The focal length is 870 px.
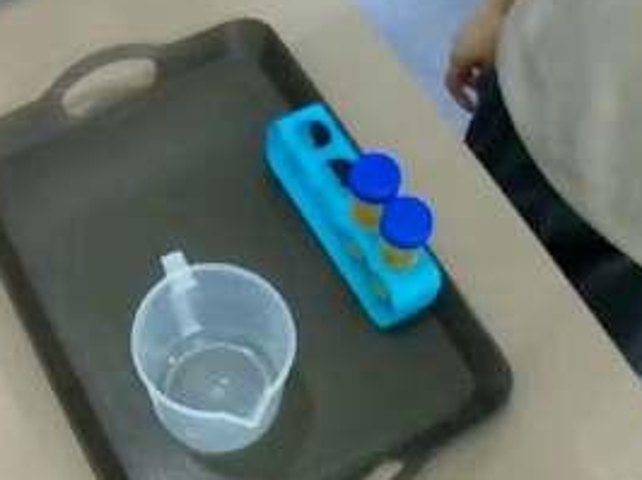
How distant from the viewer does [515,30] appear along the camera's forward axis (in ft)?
2.528

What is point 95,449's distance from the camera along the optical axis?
554mm

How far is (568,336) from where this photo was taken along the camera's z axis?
649 millimetres

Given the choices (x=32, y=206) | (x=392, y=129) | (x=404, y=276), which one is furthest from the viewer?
(x=392, y=129)

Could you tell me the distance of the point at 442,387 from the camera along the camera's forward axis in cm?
61.9

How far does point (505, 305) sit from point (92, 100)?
0.373m

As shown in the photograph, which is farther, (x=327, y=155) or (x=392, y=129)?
(x=392, y=129)

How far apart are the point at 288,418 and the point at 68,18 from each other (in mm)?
411

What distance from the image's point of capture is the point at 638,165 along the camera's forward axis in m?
0.652

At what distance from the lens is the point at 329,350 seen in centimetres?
62.4

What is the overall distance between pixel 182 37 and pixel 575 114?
1.081 ft

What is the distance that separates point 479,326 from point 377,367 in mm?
78

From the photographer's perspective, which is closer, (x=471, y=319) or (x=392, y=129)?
(x=471, y=319)

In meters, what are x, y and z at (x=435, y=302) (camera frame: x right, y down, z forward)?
(0.084, 0.046, 0.638)

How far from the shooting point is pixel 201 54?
726 mm

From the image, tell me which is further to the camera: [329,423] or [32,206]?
[32,206]

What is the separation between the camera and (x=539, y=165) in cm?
75.2

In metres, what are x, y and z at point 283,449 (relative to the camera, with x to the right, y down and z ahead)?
(-0.026, 0.143, 0.589)

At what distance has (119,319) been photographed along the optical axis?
0.620 metres

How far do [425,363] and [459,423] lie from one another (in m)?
0.053

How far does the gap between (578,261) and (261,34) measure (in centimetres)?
35.6

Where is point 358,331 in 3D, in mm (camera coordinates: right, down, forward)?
(27, 66, 632)

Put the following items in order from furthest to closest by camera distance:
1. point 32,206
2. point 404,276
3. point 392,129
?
point 392,129 → point 32,206 → point 404,276
